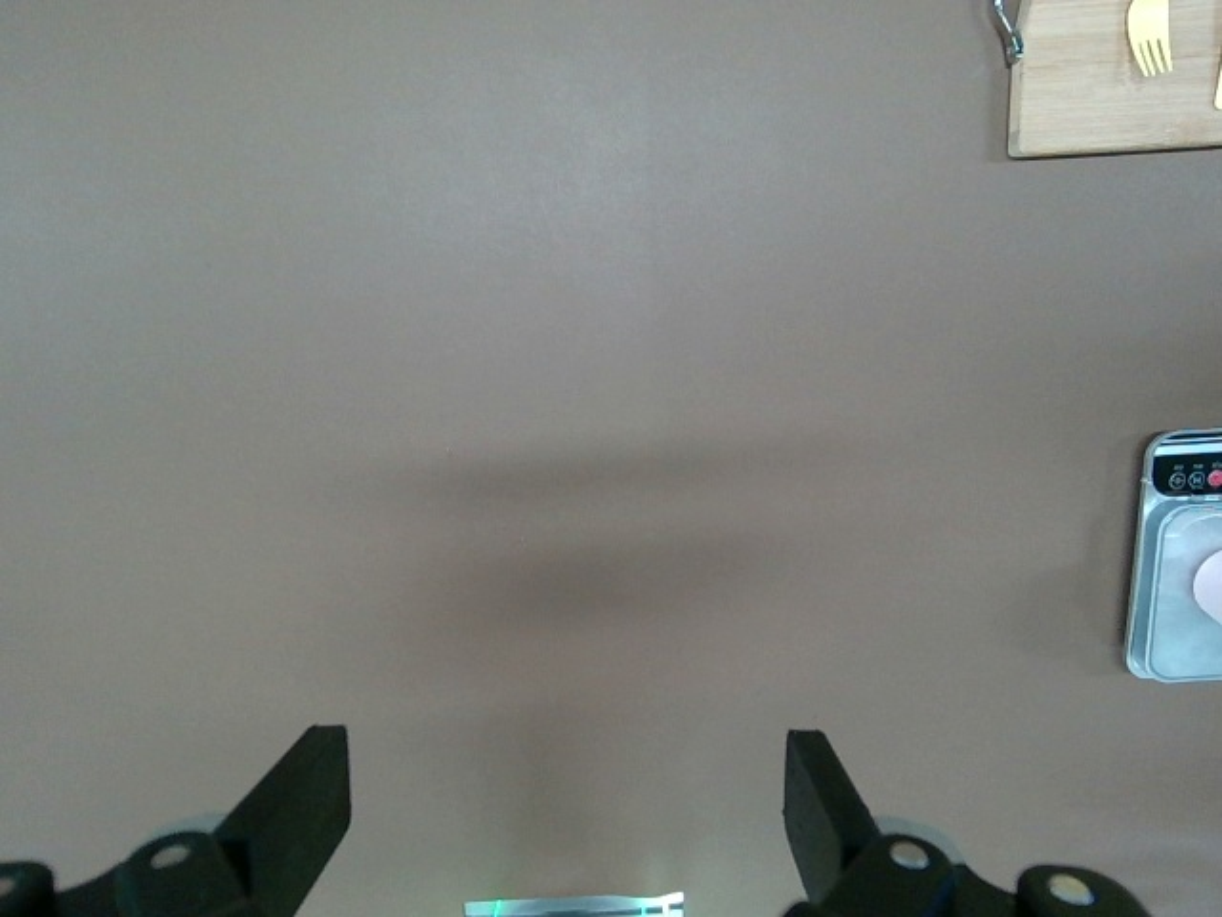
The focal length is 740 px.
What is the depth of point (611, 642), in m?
0.593
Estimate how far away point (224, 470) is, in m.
0.555
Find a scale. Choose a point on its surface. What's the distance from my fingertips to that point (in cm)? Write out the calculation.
Where the fingertips would meet: at (570, 746), depth ~ 16.4 cm
Scale: at (1177, 558), depth ~ 55.4 cm
Ahead = object depth - fingertip depth = 55.4 - 16.4 = 39.0 cm
Right of the fingertips ~ 43.3 cm
Down from the fingertips ~ 0.7 cm
Total distance = sqrt(ahead**2 + right**2 + down**2) = sqrt(39.0**2 + 43.3**2 + 0.7**2) = 58.3 cm
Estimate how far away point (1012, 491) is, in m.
0.569
